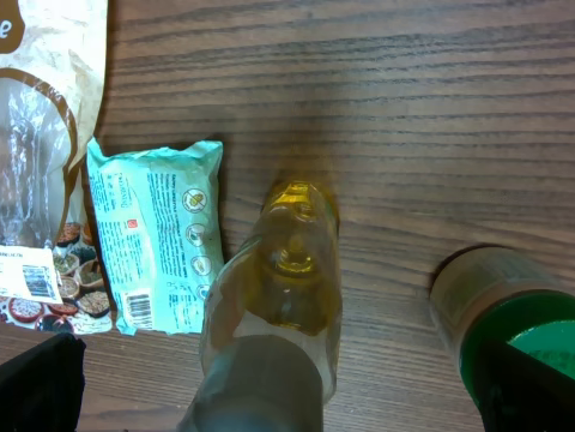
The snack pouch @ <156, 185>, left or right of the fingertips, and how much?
2.8 inches left
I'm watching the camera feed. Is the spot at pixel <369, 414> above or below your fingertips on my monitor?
Below
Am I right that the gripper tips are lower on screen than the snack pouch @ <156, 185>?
Yes
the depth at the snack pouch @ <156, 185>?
About 8.1 inches
